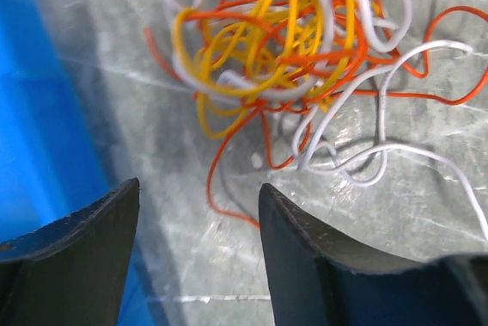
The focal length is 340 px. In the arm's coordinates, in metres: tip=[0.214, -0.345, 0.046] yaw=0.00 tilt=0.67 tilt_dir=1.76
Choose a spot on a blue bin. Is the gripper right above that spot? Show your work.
Blue bin: at (19, 165)
Where the gripper would land: (210, 169)
Gap right in the picture: about -0.067 m
Gap up in the picture: about 0.014 m
Picture right, in the arm's axes = (cos(yaw), sin(yaw)) = (cos(0.00), sin(0.00)) = (1.000, 0.000)
Picture up, in the arm's axes = (-sin(yaw), cos(yaw)) = (0.000, 1.000)
Move = gap right * picture right + gap up * picture up = -0.067 * (1.000, 0.000) + 0.014 * (0.000, 1.000) = (-0.067, 0.014) m
Goal = tip + move = (0.214, -0.345) + (-0.067, 0.014) = (0.147, -0.331) m
Length of the move = sqrt((-0.067)^2 + 0.014^2) = 0.068 m
Lined up (within 0.02 m)? 0.068 >= 0.02, so no
